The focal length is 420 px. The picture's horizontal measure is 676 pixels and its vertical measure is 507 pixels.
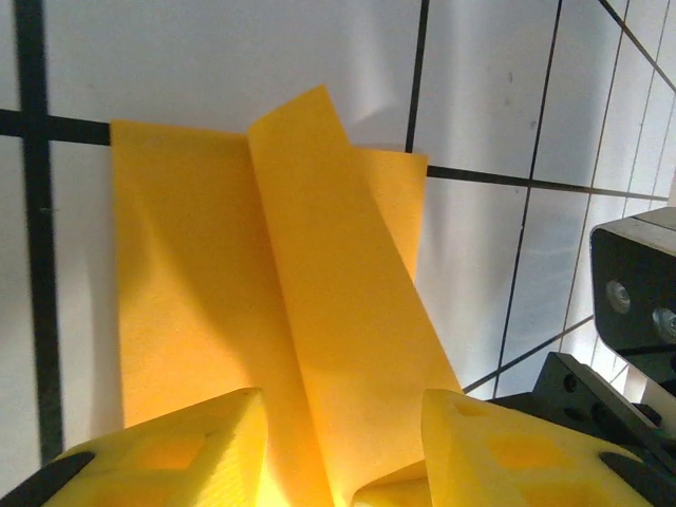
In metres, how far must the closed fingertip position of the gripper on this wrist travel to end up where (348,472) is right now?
0.03

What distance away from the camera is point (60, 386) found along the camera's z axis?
0.255 ft

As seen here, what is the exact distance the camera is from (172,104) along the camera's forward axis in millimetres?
82

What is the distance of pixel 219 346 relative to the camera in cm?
10.0

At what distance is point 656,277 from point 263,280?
0.10 meters

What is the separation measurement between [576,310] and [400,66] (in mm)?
256

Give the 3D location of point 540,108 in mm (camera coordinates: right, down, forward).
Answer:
(96, -70, 195)

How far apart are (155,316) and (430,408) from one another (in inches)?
2.38

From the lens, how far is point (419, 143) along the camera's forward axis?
0.14m

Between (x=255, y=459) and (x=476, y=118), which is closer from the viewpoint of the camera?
(x=255, y=459)

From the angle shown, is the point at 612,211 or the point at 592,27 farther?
the point at 612,211

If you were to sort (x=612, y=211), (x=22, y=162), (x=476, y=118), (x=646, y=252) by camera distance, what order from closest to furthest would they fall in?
(x=22, y=162) < (x=646, y=252) < (x=476, y=118) < (x=612, y=211)

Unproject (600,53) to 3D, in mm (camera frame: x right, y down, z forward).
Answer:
(151, -116, 236)

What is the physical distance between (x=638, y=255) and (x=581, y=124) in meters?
0.16

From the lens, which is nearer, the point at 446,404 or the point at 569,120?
the point at 446,404

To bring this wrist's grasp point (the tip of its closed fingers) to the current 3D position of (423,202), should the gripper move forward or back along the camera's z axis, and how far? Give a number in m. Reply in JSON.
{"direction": "forward", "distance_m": 0.051}

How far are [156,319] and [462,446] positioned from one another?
0.06 meters

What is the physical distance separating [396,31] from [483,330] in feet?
0.46

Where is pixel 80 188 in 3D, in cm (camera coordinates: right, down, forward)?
(-4.5, -1.2, 7.4)

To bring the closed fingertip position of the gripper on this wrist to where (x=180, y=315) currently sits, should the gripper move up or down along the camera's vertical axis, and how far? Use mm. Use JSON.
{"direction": "up", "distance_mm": 21}

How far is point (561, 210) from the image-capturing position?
0.24 metres

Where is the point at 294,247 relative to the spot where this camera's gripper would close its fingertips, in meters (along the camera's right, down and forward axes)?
(-0.011, -0.036, 0.006)

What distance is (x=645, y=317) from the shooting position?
122 mm

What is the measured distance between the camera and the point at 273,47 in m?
0.09

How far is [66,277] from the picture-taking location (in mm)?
75

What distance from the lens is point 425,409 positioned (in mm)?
91

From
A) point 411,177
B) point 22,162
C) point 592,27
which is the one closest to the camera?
point 22,162
